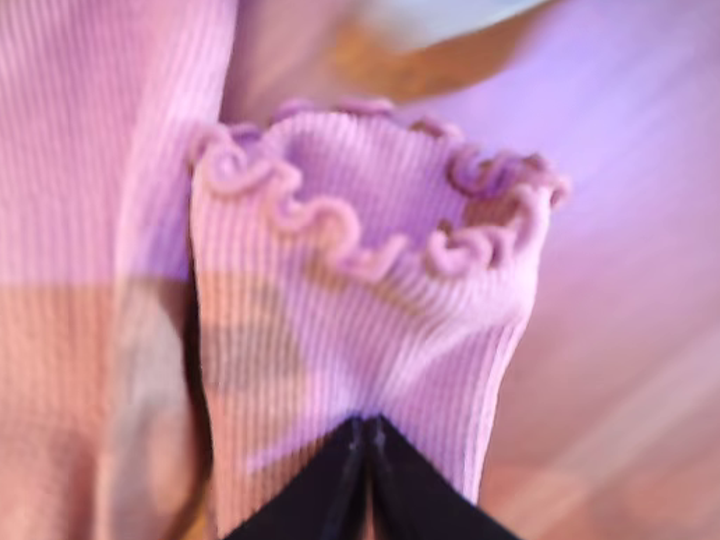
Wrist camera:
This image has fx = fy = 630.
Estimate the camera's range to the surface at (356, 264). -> Estimated at 102 millimeters.
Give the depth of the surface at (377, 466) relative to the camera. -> Looks like 108 millimeters.
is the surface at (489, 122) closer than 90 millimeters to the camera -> no
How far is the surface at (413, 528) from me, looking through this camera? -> Roughly 85 millimeters.
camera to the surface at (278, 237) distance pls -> 103 millimeters or so.
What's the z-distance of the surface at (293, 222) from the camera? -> About 100 millimeters from the camera.
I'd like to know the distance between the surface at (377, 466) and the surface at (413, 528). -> My estimate is 23 millimeters.
